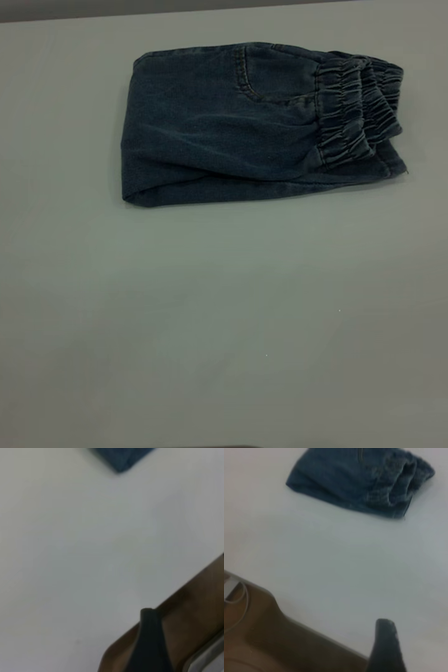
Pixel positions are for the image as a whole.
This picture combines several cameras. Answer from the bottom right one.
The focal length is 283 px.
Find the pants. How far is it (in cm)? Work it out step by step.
Location: (360, 481)
Opposite edges: (296, 462), (418, 488)
Apparent size = √((418 − 296)² + (488 − 462)²) = 125 px
Physical size ≈ 26.9 cm
Distance = focal length × physical size ÷ apparent size = 283 × 26.9 ÷ 125 = 60.9 cm
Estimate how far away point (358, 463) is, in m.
0.596
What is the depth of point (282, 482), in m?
0.633
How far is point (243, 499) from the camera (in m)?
0.612
